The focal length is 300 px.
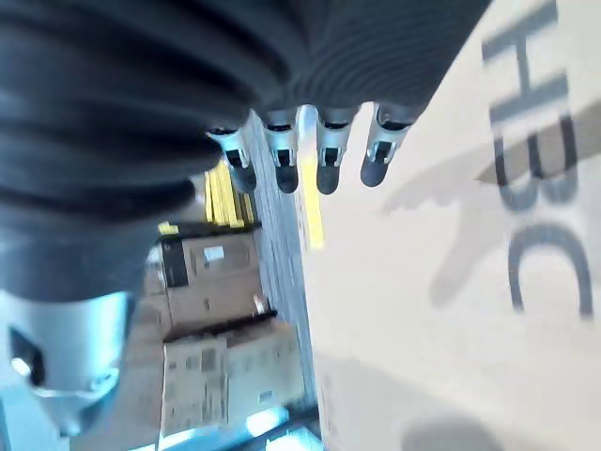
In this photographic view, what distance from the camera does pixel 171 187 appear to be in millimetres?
96

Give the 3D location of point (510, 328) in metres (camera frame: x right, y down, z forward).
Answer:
(0.165, 0.064, 0.218)

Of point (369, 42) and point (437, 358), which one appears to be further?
point (437, 358)

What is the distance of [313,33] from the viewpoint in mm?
60

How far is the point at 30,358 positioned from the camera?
12.6 centimetres

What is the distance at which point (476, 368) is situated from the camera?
24.8 cm

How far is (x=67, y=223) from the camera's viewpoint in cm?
8.5

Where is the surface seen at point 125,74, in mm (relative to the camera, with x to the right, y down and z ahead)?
(-27, -28, 50)

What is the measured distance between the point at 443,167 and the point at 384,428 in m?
0.318

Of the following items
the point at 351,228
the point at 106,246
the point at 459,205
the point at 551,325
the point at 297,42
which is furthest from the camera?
the point at 351,228

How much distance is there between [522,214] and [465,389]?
160 mm

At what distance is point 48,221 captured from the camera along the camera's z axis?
8.3cm

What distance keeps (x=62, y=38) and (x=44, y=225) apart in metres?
0.059

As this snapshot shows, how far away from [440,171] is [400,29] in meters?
0.215

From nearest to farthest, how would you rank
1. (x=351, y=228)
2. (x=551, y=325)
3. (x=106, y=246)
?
(x=106, y=246)
(x=551, y=325)
(x=351, y=228)

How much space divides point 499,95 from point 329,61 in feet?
0.657

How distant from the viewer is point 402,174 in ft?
0.929

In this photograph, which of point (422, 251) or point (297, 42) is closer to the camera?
point (297, 42)

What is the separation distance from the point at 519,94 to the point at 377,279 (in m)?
0.207

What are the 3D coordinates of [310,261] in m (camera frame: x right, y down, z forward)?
(0.038, 0.032, 0.464)

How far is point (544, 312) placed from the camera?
0.197 meters

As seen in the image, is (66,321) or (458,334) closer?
(66,321)

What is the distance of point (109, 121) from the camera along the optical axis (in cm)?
6.9
